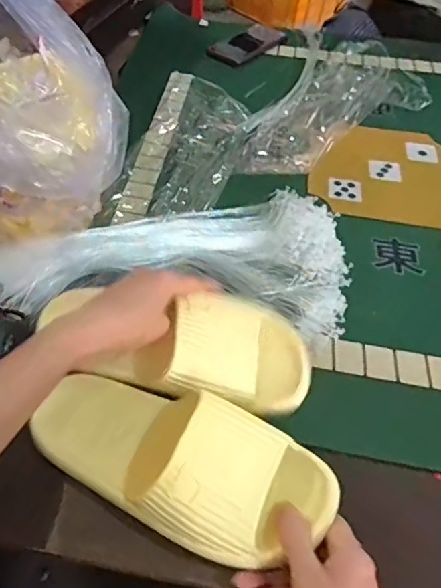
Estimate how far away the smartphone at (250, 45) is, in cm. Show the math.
Opposite edges: (217, 60), (278, 29)
Actual size parallel to the image plane ~ 12.7 cm
Size in the image = sqrt((278 - 217)**2 + (60 - 29)**2) = 68 px
Focal length ~ 520 px
Depth = focal length * actual size / size in the image = 520 * 12.7 / 68 = 97.1 cm
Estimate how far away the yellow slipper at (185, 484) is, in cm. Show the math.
Opposite edges: (55, 387), (321, 541)
Actual size parallel to the image plane ~ 23.9 cm
Size in the image = sqrt((321 - 55)**2 + (541 - 387)**2) = 307 px
Depth = focal length * actual size / size in the image = 520 * 23.9 / 307 = 40.5 cm
